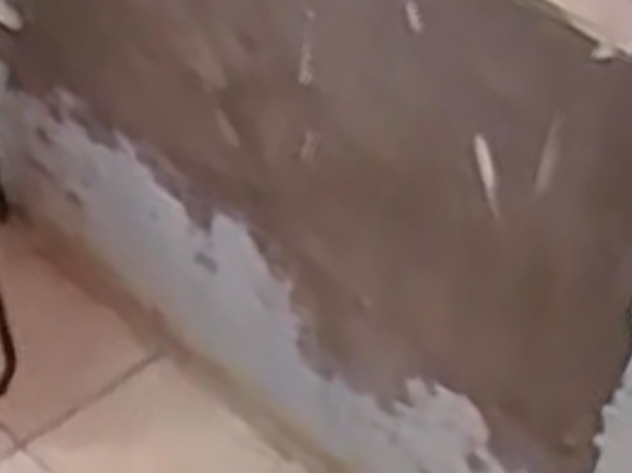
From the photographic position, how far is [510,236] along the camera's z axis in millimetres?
1413

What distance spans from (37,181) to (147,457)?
36.1 centimetres

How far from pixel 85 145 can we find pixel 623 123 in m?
0.803

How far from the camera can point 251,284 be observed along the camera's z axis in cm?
177.8

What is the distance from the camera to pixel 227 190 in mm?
1725

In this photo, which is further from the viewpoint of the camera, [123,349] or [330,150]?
[123,349]

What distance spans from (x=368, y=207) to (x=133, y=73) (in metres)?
0.340

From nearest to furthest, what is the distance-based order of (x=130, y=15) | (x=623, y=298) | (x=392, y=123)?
(x=623, y=298) < (x=392, y=123) < (x=130, y=15)

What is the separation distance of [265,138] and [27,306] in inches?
16.49

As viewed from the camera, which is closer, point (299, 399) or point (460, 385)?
point (460, 385)

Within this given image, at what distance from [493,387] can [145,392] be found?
21.70 inches

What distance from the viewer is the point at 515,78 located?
1323 millimetres

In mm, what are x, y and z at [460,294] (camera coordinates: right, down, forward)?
(127, 51, 1505)

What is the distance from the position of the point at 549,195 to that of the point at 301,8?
0.285m

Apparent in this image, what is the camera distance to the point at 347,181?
1560mm

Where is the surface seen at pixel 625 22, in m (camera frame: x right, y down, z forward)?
(0.221, -0.153, 1.213)

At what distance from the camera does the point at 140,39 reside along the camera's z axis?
5.613 ft

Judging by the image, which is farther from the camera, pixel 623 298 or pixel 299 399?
pixel 299 399

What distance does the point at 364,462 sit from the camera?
1747 millimetres

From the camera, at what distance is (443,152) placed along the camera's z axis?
1.436m

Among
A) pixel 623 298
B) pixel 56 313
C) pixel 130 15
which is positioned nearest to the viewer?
pixel 623 298

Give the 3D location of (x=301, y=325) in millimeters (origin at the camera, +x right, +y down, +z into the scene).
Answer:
(-15, 91, 1741)

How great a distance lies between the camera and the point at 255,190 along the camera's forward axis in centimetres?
169.3
